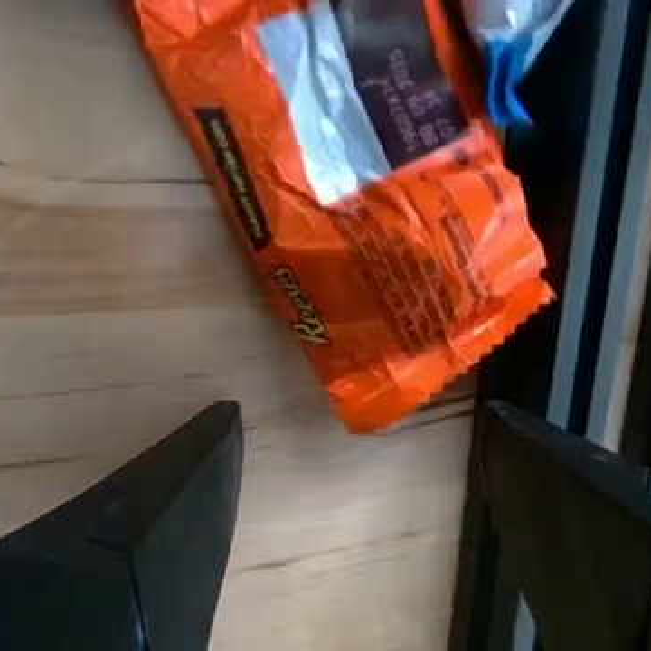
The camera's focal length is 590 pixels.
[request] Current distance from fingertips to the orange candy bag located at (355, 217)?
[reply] 40 mm away.
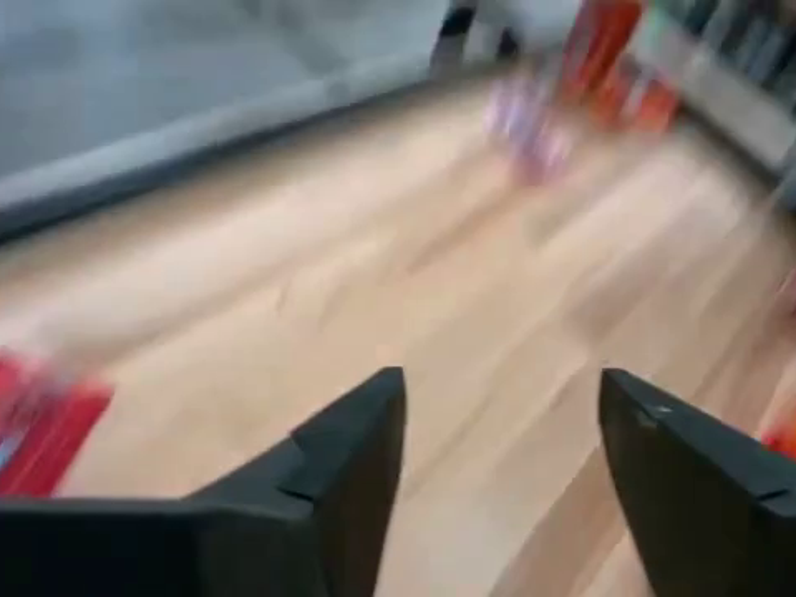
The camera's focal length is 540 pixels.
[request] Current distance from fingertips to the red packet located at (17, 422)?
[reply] 268 mm away.
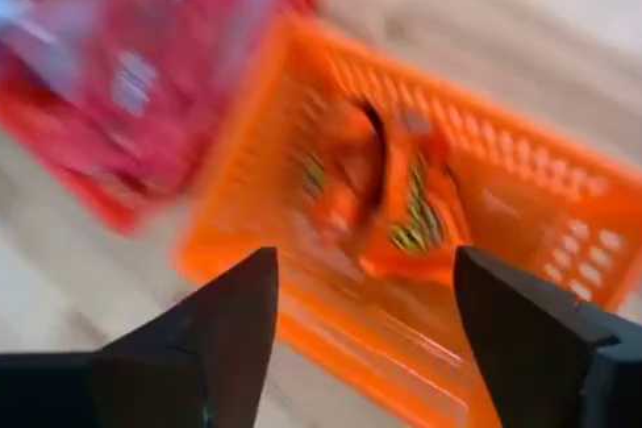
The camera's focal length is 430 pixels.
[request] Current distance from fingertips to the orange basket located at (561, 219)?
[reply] 112 mm away.
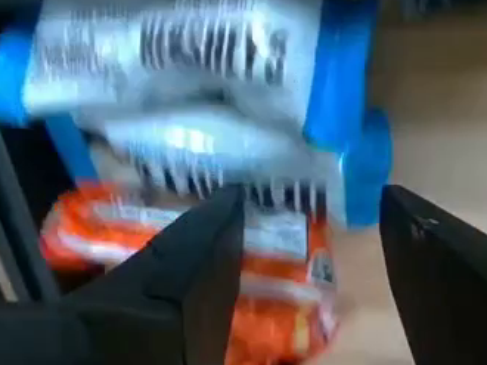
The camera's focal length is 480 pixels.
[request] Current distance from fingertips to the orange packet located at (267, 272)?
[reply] 25 mm away.
